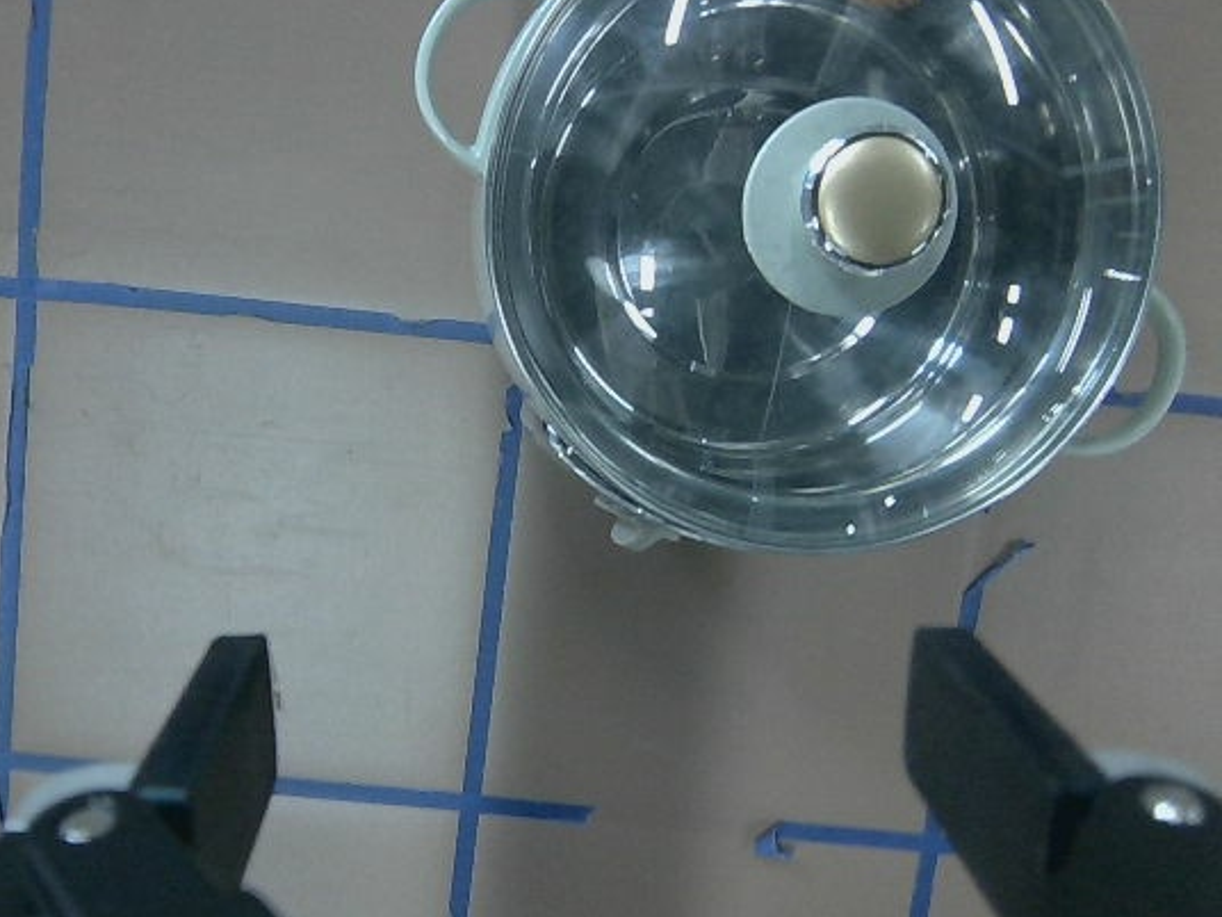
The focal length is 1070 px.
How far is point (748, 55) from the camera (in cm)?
40.0
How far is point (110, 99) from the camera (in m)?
0.497
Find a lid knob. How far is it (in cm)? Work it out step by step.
Location: (881, 190)
Edges: (878, 135), (878, 268)
Size in the image = 268 - 135 = 133 px
Actual size ≈ 3.9 cm
Depth = focal length × actual size / size in the image = 1070 × 3.9 / 133 = 31.4 cm
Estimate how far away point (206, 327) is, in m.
0.511
